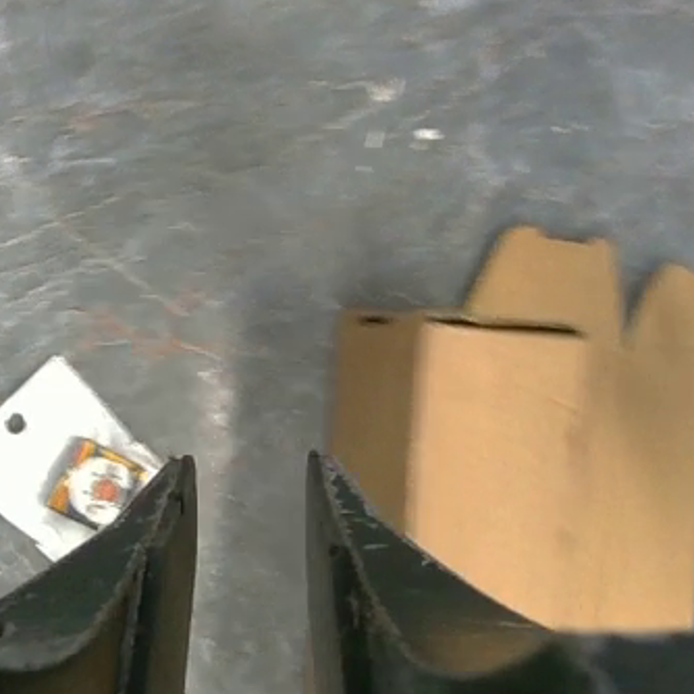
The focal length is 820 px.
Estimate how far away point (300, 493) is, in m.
0.32
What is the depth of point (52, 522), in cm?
28.6
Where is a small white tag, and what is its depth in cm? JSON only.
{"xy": [55, 464], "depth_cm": 28.5}
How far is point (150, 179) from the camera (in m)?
0.29
